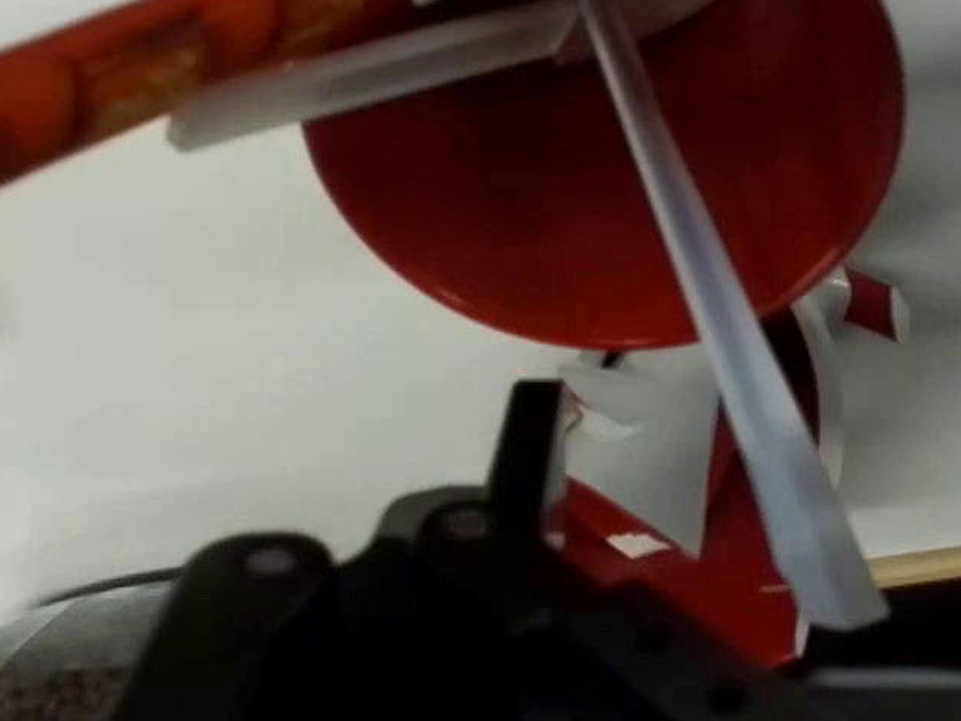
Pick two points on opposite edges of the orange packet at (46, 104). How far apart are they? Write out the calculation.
Actual size ≈ 1.1 cm
Edge pixels: (20, 44), (68, 154)
Size in the image = √((68 − 20)² + (154 − 44)²) = 120 px
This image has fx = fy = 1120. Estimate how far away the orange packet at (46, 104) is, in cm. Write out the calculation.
Distance from the camera = focal length × actual size ÷ size in the image = 1120 × 1.1 ÷ 120 = 10.3 cm
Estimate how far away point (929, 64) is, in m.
0.28
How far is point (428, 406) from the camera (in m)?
0.37
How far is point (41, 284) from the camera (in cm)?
34.5
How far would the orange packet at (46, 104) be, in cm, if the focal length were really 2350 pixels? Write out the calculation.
Distance from the camera = focal length × actual size ÷ size in the image = 2350 × 1.1 ÷ 120 = 21.5 cm
